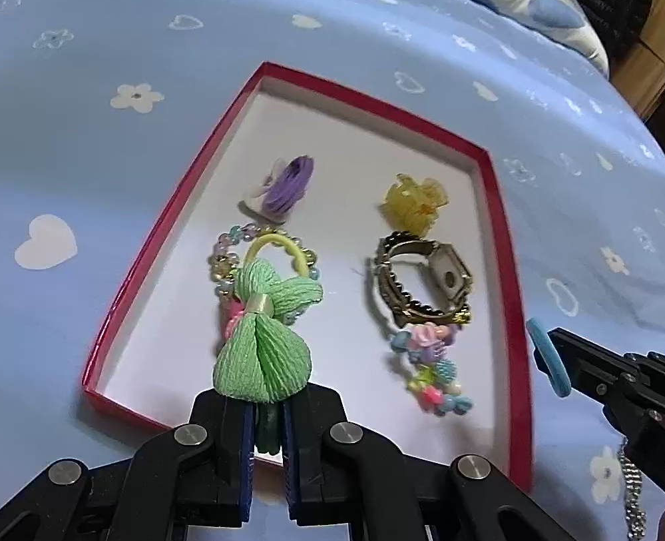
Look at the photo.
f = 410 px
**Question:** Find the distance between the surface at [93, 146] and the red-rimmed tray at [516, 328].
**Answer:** It's about 0.300 m.

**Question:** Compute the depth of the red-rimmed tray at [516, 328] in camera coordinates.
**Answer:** Around 0.239 m.

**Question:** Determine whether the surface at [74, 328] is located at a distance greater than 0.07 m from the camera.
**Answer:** Yes.

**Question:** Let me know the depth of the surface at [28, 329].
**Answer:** It's 0.155 m away.

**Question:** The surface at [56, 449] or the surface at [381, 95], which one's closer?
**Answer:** That would be the surface at [56, 449].

